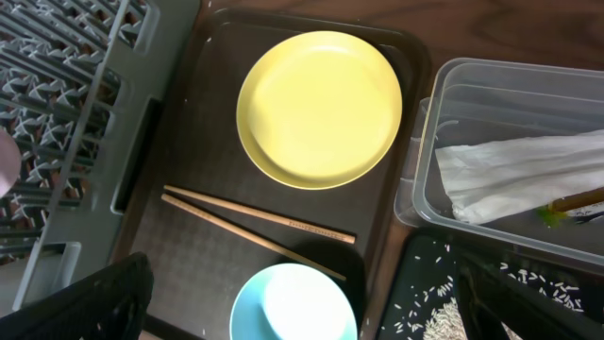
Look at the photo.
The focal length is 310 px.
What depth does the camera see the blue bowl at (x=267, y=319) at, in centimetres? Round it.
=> Approx. 33 centimetres
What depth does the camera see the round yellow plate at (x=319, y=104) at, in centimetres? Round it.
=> Approx. 36 centimetres
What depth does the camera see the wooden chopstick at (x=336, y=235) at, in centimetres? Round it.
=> Approx. 33 centimetres
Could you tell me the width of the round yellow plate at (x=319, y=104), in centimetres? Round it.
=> Approx. 19 centimetres
